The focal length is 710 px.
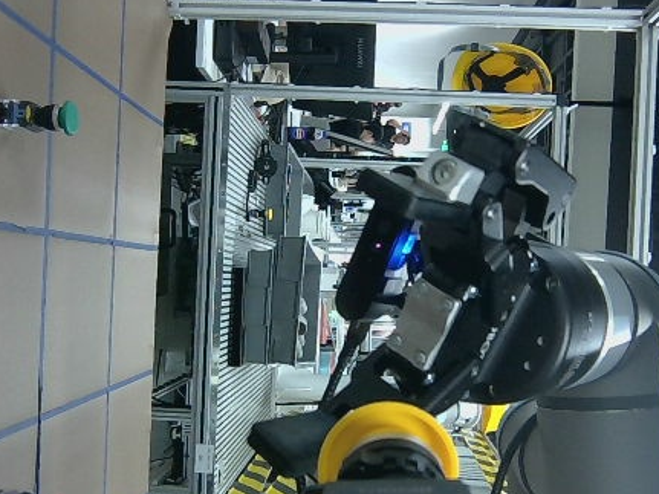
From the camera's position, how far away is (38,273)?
907mm

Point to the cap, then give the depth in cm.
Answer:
(386, 447), 17.6 cm

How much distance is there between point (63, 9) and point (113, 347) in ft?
1.729

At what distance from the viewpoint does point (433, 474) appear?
0.173 meters

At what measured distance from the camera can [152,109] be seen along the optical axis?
134.2 centimetres

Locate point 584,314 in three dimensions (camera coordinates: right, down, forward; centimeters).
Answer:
(11.0, 2.9, 30.3)

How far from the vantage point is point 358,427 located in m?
0.191

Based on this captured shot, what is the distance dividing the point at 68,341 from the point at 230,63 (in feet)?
4.256

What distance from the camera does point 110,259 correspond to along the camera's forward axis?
45.27 inches

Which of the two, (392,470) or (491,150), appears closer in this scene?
(392,470)

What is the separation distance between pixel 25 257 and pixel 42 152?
0.450ft

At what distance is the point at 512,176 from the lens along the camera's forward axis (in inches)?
9.73

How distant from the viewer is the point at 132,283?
125.2cm

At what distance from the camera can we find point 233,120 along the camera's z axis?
6.947 ft

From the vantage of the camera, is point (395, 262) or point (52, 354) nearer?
point (395, 262)

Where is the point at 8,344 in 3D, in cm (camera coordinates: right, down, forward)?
(-37.7, 11.5, 83.2)

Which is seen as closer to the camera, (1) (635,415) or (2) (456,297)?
(2) (456,297)

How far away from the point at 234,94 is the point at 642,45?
1117 millimetres
